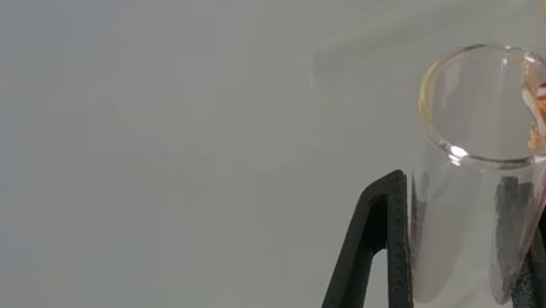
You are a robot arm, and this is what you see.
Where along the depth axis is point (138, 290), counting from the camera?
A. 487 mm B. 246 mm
A. 487 mm
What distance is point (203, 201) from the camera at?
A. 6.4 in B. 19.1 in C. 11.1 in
B. 19.1 in
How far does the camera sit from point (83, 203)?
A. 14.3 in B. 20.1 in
B. 20.1 in
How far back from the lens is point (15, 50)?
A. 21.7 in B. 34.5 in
A. 21.7 in
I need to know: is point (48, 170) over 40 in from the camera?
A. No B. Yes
A. No
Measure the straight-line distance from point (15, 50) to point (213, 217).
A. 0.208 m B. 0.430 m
A. 0.208 m
